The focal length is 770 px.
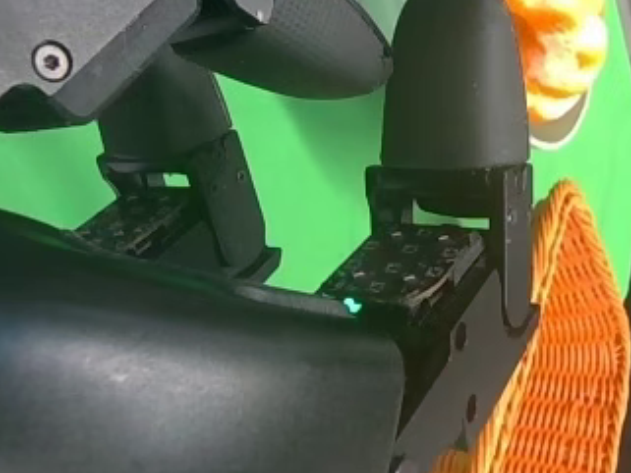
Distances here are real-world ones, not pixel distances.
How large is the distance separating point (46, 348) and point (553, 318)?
0.502 meters

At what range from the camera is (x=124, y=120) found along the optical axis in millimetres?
162

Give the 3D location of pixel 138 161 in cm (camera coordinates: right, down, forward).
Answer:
(-3.8, -1.6, 16.9)

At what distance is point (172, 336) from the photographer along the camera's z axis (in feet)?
0.258

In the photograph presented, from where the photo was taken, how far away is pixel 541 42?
332mm

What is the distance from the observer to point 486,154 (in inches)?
5.99

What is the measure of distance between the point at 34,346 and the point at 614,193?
2.522 feet

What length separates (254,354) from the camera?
8.5cm

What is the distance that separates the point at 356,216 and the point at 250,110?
93mm

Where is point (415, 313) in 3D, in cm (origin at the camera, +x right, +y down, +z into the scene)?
(1.8, 1.3, 13.5)

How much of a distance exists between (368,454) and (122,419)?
0.125 feet

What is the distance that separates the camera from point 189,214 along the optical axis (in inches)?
6.70

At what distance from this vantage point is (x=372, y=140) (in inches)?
16.28

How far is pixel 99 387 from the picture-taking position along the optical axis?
0.072 meters

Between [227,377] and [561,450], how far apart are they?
0.465 m

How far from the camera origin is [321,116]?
37.7 cm

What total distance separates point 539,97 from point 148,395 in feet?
1.024

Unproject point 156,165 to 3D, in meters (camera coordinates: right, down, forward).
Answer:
(-0.034, -0.016, 0.170)
